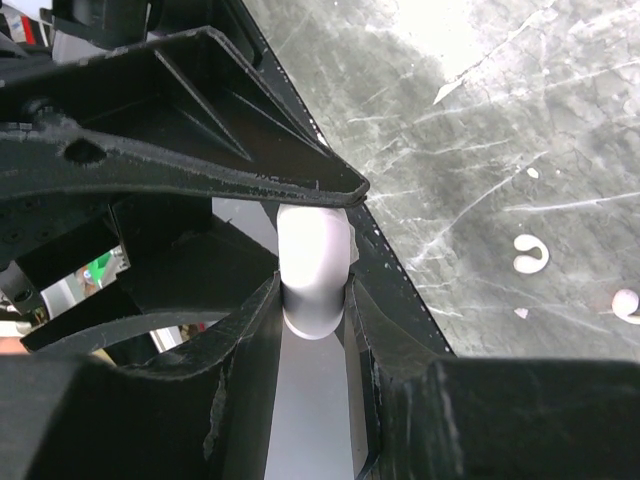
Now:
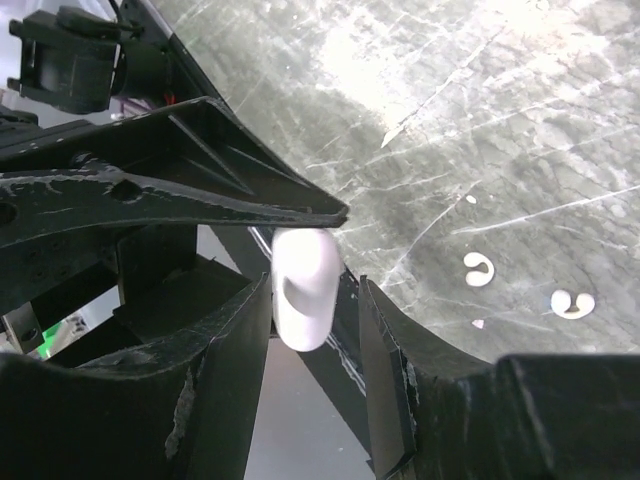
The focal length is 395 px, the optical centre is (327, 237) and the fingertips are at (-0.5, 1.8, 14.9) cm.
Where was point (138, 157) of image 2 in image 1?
[115, 105]
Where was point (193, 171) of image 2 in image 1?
[182, 125]
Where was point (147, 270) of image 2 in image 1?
[151, 234]
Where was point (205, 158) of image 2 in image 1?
[197, 109]
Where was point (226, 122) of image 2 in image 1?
[230, 62]
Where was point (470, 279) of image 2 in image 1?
[519, 264]
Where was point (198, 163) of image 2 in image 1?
[190, 115]
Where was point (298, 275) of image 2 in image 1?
[300, 264]
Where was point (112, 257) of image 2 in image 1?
[107, 215]
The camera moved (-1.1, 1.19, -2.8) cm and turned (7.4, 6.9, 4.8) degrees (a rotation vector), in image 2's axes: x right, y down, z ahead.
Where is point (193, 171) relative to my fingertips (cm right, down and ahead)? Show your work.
Match in image 1: (182, 125)
Lens distortion: small
Corrected for the turn = (182, 125) rotated by (-7.4, -6.9, -4.8) degrees = (123, 189)
Parallax in x = 123 - 193 = -70 px
Pixels from centre = 123 - 327 = -204 px
Depth = (focal length * move right - pixels from centre * move ahead) / parallax = (395 * (-1.1) - (-204) * (-2.8)) / (-70) = (-434.5 - 571.2) / (-70) = -1005.7 / (-70) = 14.4 cm
Right of the camera = (x - centre x) * depth / focal length = (193 - 327) * 14.4 / 395 = -4.9 cm
Down from the camera = (y - centre y) * depth / focal length = (171 - 237) * 14.4 / 395 = -2.4 cm
From the fingertips = (right, down, depth) - fingertips = (-4.9, -2.4, 14.4) - (-0.5, 1.8, 14.9) = (-4.4, -4.2, -0.5) cm
Would closing now pinch that exact spot? no
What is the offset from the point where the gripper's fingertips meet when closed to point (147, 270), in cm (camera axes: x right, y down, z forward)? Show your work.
Match in image 1: (151, 234)
Lens distortion: small
Corrected for the turn = (151, 234) rotated by (-7.4, -6.9, -4.8) degrees = (91, 305)
Parallax in x = 91 - 147 = -56 px
Pixels from centre = 91 - 327 = -236 px
Depth = (focal length * move right - pixels from centre * move ahead) / parallax = (395 * (-1.1) - (-236) * (-2.8)) / (-56) = (-434.5 - 660.8) / (-56) = -1095.3 / (-56) = 19.6 cm
Right of the camera = (x - centre x) * depth / focal length = (147 - 327) * 19.6 / 395 = -8.9 cm
Down from the camera = (y - centre y) * depth / focal length = (270 - 237) * 19.6 / 395 = 1.6 cm
From the fingertips = (right, down, depth) - fingertips = (-8.9, 1.6, 19.6) - (-0.5, 1.8, 14.9) = (-8.4, -0.2, 4.7) cm
Would closing now pinch that exact spot? no
